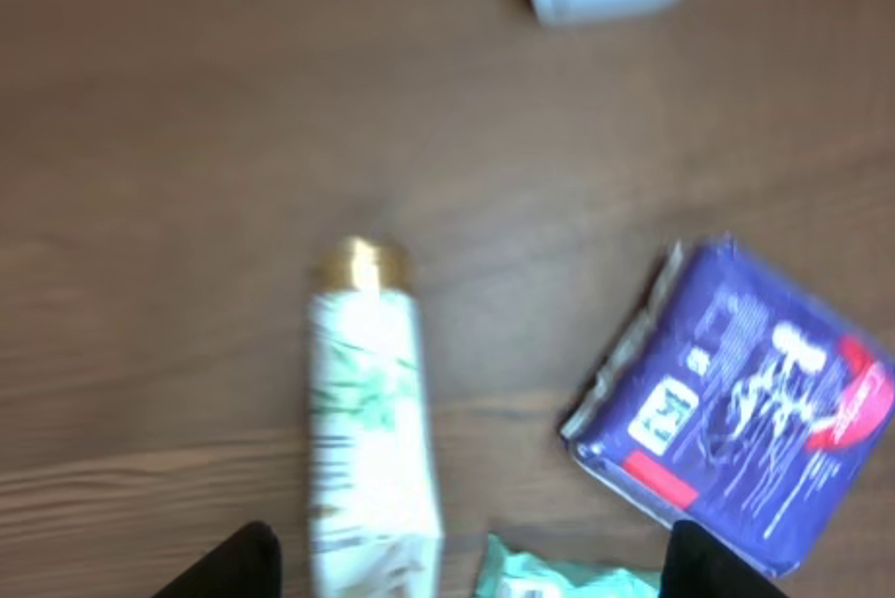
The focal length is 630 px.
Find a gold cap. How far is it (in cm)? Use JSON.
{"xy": [364, 263], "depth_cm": 31.1}
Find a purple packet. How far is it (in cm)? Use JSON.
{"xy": [726, 421], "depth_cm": 30.0}
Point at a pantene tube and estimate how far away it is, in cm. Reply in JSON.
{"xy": [376, 534], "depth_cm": 30.2}
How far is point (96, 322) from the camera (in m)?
0.344
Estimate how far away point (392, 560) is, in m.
0.302
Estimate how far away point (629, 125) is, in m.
0.368
